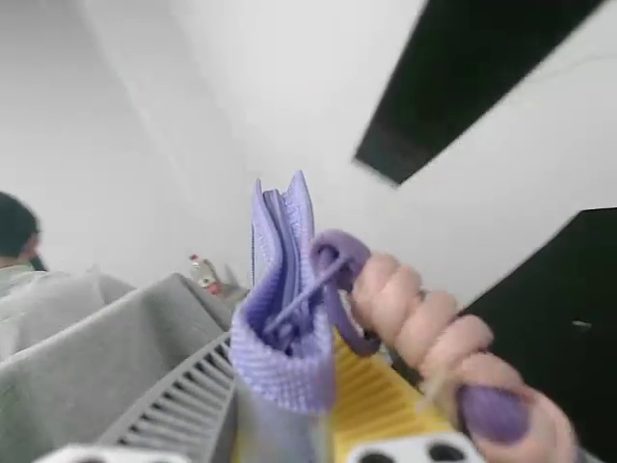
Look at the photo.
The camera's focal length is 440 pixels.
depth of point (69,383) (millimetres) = 553
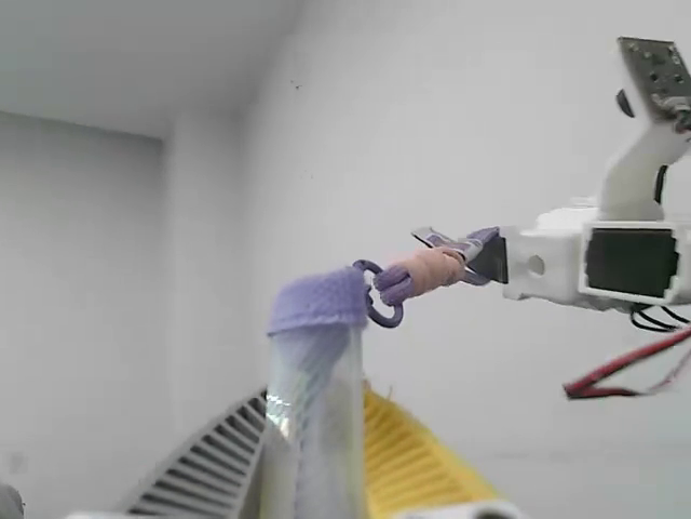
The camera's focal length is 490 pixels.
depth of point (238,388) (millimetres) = 1776
